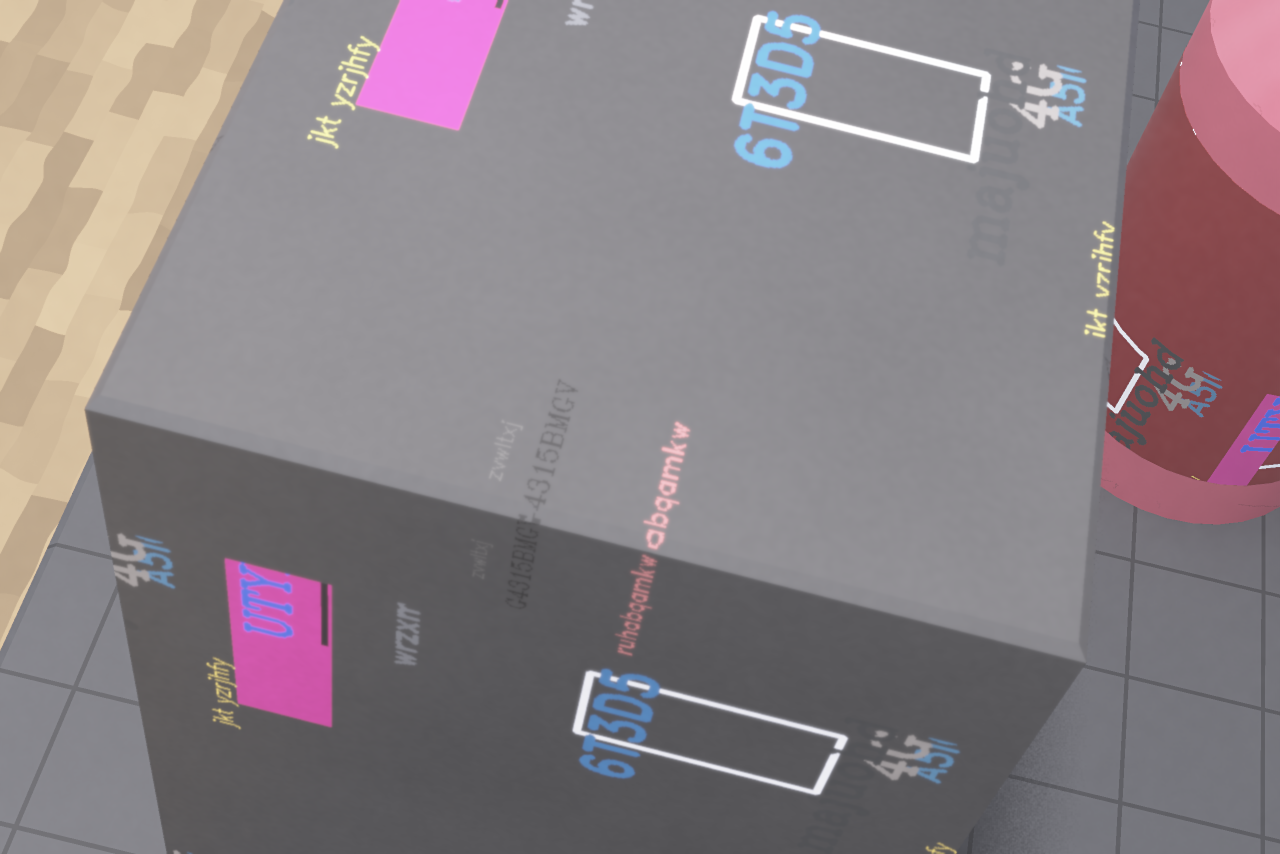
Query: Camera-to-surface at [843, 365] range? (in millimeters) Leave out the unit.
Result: 128
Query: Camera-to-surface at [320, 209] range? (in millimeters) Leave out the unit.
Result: 130
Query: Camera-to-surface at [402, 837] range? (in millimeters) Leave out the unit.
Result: 163
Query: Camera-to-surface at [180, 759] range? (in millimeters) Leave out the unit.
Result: 160
